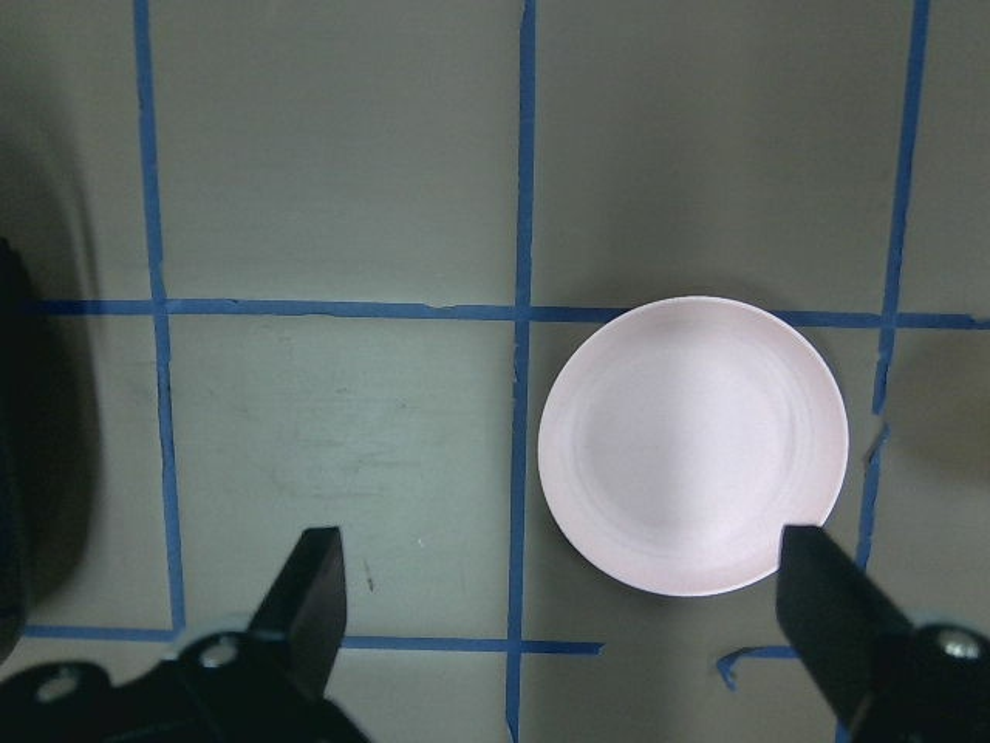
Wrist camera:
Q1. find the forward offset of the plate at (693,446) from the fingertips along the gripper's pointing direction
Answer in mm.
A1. About 315 mm, forward only.

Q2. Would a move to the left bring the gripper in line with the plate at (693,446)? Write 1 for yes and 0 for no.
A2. 0

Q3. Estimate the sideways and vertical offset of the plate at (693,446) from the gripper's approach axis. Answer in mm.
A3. The gripper should go 105 mm to the right and 79 mm down.

